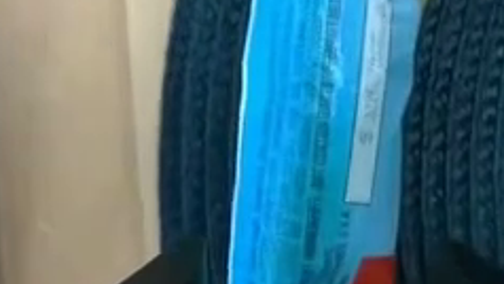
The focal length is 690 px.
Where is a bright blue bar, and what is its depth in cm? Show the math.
Location: (316, 164)
Endpoints: (238, 151), (400, 167)
Size in pixels = sqrt((400 - 238)^2 + (167 - 151)^2) = 163 px
True size: about 3.0 cm
Distance = focal length * true size / size in pixels = 690 * 3.0 / 163 = 12.7 cm
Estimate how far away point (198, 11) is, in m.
0.146
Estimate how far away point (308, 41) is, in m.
0.123
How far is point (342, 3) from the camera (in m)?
0.122
